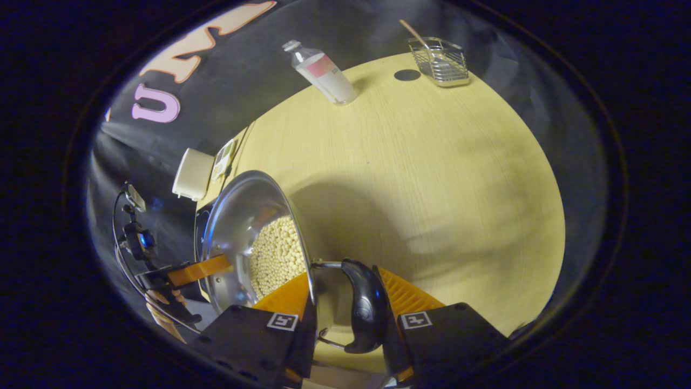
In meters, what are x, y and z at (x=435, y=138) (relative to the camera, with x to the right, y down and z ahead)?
(0.121, -0.092, 0.199)

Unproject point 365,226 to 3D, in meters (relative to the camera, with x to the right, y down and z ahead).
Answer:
(0.025, 0.041, 0.219)

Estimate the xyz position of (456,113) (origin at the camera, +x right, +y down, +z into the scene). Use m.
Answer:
(0.162, -0.142, 0.187)

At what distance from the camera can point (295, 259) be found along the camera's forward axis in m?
0.204

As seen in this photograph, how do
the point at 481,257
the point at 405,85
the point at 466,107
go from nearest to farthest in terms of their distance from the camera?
the point at 481,257 → the point at 466,107 → the point at 405,85

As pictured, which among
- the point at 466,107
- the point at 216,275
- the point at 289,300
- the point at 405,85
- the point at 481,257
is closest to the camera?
the point at 289,300

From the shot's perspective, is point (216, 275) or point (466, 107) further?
point (216, 275)

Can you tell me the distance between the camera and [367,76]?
29.5 cm

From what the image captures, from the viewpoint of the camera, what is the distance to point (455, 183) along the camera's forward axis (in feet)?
0.575

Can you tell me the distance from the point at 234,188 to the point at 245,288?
0.642 ft

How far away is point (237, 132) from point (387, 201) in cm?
65.0

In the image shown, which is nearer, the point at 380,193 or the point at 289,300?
the point at 289,300

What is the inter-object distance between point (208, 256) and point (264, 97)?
503 mm

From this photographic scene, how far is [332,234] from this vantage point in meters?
0.239

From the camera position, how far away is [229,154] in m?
0.494

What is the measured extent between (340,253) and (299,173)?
176mm

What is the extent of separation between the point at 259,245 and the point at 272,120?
1.321ft

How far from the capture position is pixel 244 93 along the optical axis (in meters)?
0.355

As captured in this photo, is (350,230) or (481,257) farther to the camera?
(350,230)

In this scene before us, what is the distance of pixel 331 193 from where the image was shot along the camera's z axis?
0.259 metres

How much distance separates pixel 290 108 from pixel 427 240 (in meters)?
0.474

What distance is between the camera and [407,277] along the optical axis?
175 millimetres

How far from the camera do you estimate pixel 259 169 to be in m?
0.384
